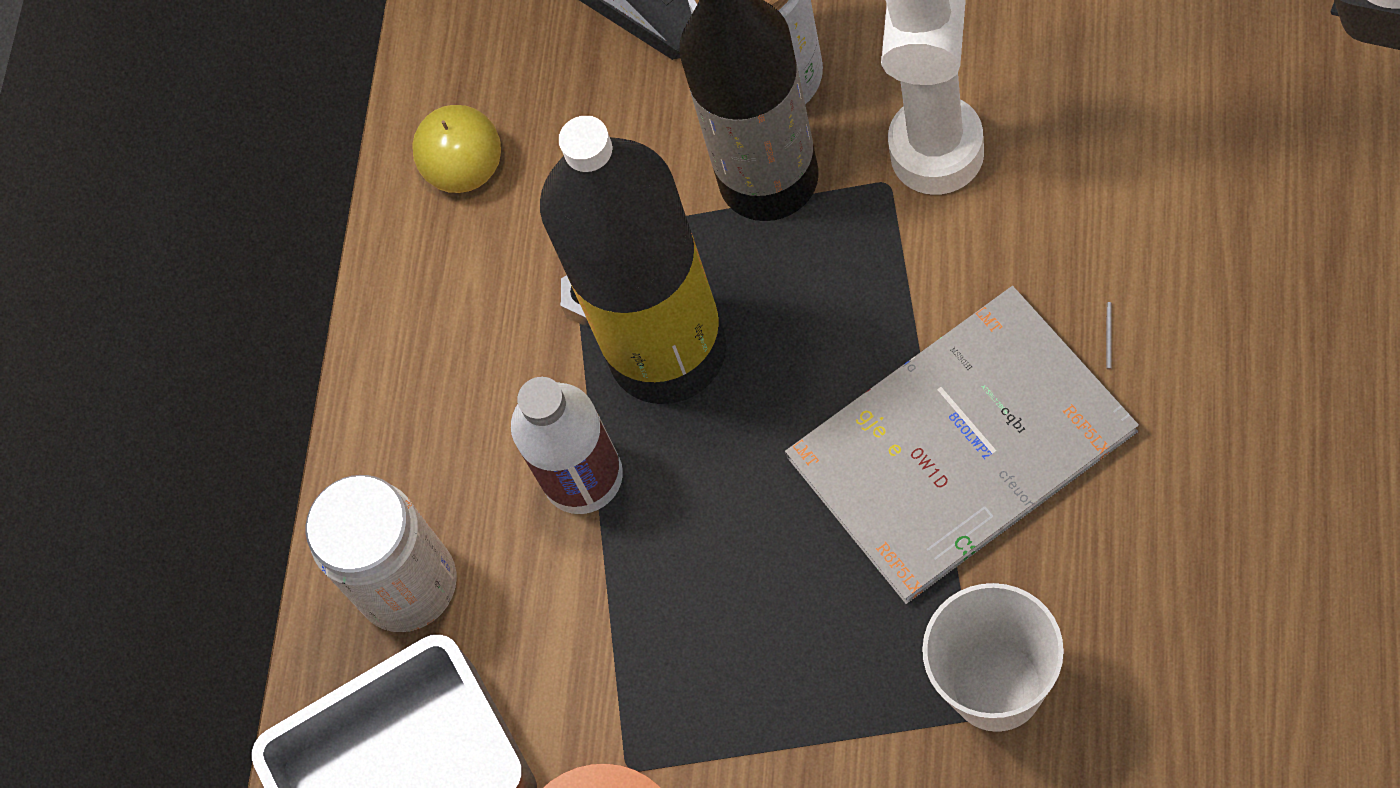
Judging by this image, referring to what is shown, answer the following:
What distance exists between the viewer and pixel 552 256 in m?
1.68

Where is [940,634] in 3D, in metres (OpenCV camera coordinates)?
(0.156, 0.156, 1.456)

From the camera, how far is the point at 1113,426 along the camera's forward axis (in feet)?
5.08

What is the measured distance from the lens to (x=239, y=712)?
2.00 meters

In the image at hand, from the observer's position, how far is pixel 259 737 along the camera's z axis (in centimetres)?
151.4

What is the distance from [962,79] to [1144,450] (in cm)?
32.8

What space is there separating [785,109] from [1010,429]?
271 mm

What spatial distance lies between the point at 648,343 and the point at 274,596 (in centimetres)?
69.1

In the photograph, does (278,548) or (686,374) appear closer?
(686,374)

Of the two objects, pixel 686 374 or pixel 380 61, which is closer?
pixel 686 374

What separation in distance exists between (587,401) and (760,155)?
21.8 cm

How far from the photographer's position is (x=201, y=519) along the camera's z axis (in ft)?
6.22

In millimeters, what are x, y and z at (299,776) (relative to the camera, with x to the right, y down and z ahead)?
(-277, 264, 1548)

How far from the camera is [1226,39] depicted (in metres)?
1.67

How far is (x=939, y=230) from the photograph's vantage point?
5.391 feet

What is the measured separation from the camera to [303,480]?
5.382ft

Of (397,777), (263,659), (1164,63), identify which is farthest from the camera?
(263,659)
